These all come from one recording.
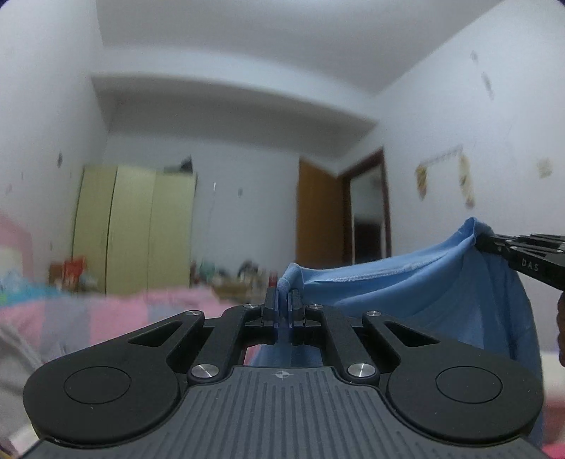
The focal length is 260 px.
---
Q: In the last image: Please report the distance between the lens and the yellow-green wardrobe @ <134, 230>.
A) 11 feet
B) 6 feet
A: B
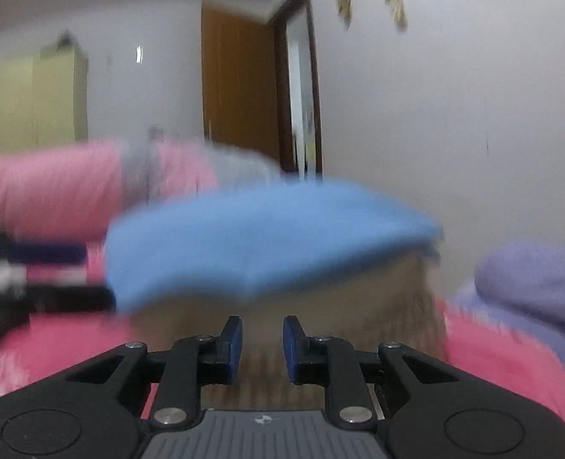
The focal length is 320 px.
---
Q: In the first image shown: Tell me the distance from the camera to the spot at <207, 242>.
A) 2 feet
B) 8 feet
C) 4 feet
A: B
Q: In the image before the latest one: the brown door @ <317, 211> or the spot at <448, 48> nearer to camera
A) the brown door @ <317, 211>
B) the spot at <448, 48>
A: B
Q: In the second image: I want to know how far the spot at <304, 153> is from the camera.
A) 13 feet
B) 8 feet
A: B
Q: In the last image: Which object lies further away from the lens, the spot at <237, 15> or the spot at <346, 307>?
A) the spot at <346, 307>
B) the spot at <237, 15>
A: B
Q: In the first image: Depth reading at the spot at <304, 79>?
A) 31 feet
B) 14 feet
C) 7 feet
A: C
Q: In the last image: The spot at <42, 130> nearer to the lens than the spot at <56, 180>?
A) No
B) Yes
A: A
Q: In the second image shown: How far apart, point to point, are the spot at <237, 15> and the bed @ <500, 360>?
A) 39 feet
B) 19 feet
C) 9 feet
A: C
